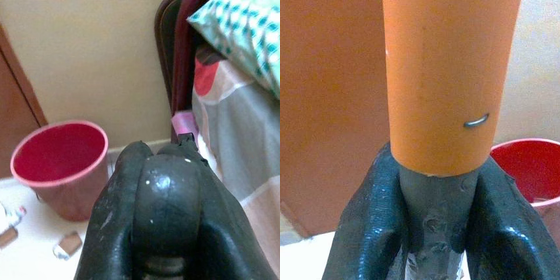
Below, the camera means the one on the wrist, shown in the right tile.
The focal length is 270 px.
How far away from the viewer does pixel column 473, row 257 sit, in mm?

Maybe 71 mm.

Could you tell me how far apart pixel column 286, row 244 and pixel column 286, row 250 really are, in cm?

Roughly 3 cm.

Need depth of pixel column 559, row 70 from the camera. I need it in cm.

It's 76 cm away.

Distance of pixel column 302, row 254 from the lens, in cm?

Depth: 102 cm.

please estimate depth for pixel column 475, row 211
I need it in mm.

Pixel column 475, row 211 sits about 69 mm away.

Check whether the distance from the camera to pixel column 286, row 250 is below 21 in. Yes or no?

No.

